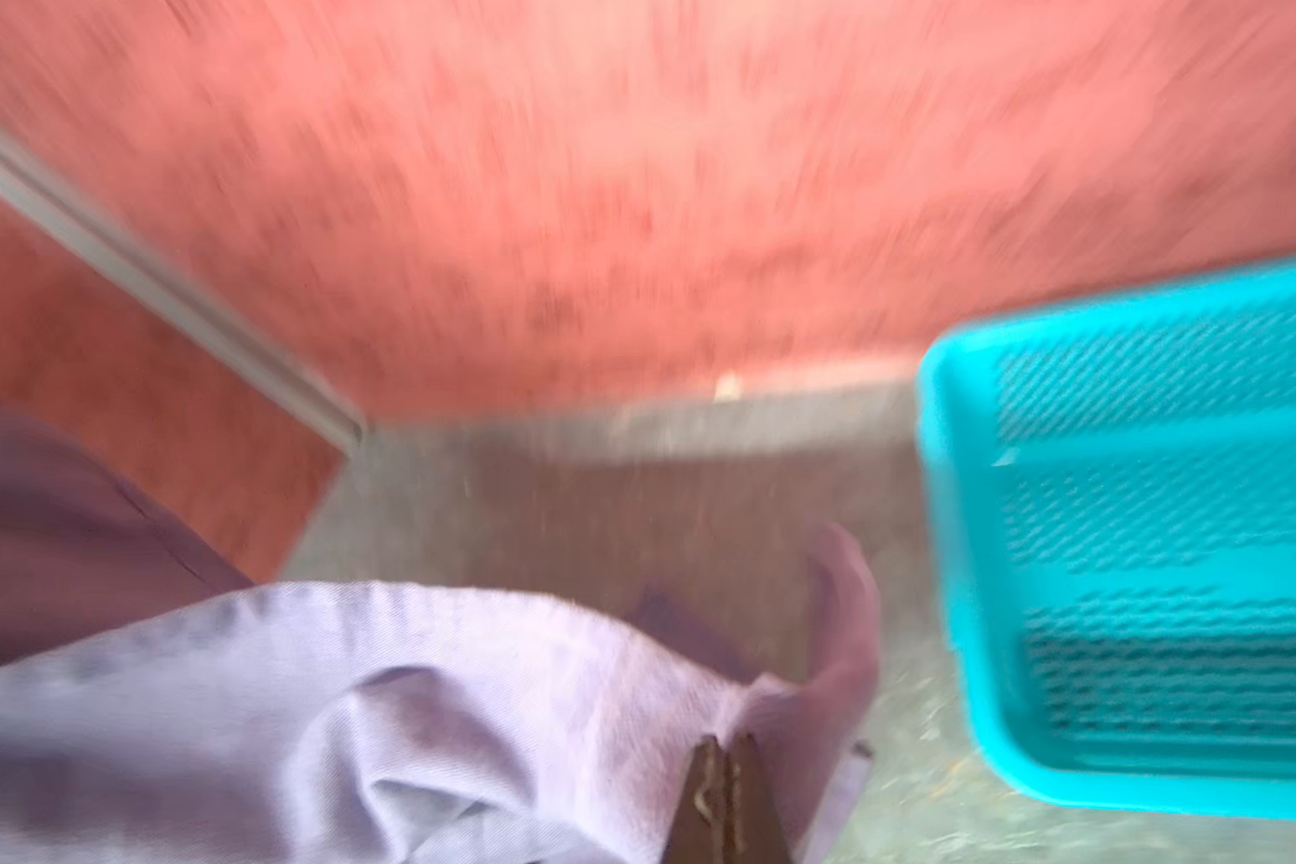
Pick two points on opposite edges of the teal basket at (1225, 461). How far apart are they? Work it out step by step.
Actual span: about 28.3 cm
Edges: (1224, 274), (1224, 814)
Apparent span = 814 - 274 = 540 px
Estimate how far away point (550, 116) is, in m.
0.41
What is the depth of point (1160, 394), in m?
0.39
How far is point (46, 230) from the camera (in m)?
0.56
